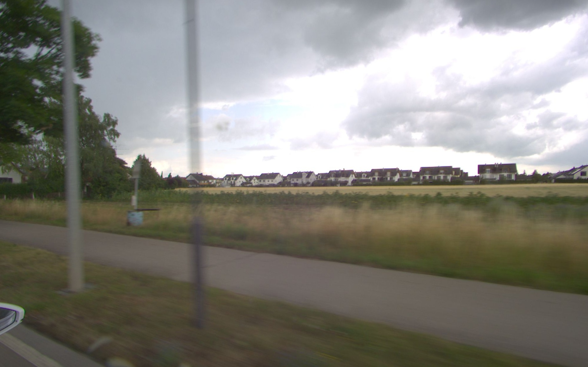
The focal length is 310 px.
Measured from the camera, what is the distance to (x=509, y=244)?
19.7ft

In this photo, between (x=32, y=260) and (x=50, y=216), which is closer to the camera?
(x=32, y=260)

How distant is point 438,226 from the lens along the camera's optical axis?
6.52 m

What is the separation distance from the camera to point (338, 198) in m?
26.9

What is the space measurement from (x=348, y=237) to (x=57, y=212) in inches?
673

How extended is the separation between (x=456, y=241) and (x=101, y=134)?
54.5 meters

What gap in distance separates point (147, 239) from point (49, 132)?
395cm

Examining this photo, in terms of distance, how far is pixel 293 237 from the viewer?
813 centimetres

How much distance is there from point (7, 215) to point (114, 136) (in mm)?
33069

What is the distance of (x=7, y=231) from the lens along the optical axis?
41.2ft

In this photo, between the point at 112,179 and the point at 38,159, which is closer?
the point at 38,159

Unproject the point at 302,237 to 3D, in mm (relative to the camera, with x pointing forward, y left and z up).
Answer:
(7932, -230, -1343)

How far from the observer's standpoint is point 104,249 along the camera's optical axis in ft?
27.5

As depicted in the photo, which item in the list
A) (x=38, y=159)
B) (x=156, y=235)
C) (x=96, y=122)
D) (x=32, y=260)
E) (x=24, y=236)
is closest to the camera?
(x=32, y=260)

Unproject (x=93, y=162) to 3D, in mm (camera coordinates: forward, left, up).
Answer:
(45194, 29082, 2886)

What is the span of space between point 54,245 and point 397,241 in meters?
9.59

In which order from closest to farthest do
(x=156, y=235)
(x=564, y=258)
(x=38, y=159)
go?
1. (x=564, y=258)
2. (x=156, y=235)
3. (x=38, y=159)

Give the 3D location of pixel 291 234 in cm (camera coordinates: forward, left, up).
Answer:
(824, 6, -133)

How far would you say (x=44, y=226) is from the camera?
14.2 m

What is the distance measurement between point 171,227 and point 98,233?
3158 mm

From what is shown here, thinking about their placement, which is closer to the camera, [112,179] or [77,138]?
[77,138]

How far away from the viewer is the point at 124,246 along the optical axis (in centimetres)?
884

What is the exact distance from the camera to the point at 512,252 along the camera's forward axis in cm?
572
